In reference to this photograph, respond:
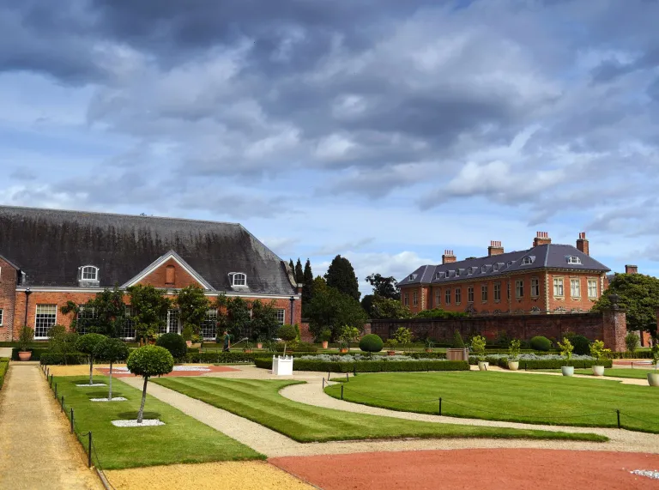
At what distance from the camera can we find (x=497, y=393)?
73.2ft

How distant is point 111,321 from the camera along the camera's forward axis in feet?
154

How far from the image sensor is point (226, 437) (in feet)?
46.0

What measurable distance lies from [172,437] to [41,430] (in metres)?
3.59

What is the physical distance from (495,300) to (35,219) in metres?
50.1

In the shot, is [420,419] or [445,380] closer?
[420,419]

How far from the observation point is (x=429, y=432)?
1468cm

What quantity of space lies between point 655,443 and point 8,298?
4409 cm

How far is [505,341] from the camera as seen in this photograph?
2048 inches

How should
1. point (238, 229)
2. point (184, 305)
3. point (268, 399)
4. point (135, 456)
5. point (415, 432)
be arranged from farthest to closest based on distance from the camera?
point (238, 229), point (184, 305), point (268, 399), point (415, 432), point (135, 456)

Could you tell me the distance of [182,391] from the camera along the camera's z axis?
73.2 feet

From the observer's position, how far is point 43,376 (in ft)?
91.8

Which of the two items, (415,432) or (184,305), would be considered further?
(184,305)

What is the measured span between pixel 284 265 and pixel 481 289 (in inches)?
1196

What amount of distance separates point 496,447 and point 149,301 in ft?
126

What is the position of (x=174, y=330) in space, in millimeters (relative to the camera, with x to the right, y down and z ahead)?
(-12372, 6854, 49500)

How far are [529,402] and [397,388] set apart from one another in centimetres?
553

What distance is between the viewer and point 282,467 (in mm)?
11547

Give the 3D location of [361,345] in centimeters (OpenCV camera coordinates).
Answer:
(223, 697, 4303)

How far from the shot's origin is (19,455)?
487 inches

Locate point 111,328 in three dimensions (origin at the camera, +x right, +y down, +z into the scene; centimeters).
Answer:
(-1650, 629, 4681)

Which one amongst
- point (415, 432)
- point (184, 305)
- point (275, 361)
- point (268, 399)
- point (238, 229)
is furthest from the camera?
point (238, 229)

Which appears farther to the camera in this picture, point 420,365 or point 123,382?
point 420,365
